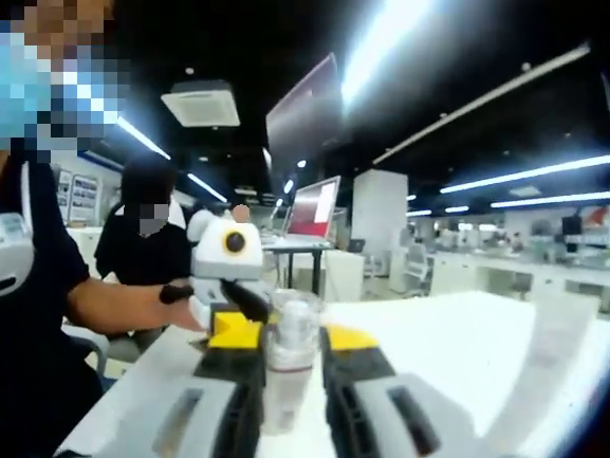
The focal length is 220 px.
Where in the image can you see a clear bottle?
[290, 366]

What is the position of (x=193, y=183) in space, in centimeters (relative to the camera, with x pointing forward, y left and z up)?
(553.4, 307.3, 127.6)

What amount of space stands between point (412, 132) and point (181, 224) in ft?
11.86

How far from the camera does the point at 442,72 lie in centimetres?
158.7

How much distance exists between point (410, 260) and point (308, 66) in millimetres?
3170

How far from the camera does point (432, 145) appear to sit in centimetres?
334.2

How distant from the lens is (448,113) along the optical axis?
89.88 inches

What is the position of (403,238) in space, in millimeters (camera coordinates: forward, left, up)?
(3814, -1816, -173)

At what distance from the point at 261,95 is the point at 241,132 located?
1.23m

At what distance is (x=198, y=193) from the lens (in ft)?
18.38

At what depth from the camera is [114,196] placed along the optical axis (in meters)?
4.01

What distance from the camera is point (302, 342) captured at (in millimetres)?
114

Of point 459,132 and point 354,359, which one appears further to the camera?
point 459,132

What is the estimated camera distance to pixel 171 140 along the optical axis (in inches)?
142.39

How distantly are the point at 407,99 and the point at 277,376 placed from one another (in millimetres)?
3123

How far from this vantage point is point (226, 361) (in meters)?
0.07

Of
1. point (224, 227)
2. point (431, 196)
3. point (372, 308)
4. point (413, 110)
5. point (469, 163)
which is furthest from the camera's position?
point (431, 196)

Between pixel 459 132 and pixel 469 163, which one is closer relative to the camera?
pixel 459 132
